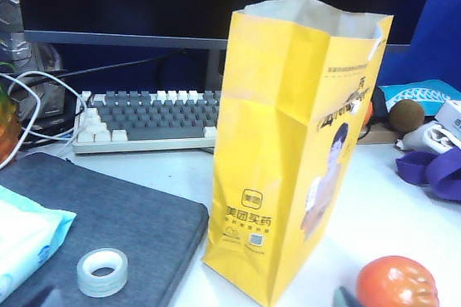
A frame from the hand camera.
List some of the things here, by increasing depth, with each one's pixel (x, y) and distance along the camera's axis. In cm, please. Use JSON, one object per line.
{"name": "white tape roll", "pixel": [91, 285], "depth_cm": 35.7}
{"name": "computer keyboard", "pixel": [120, 121], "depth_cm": 61.0}

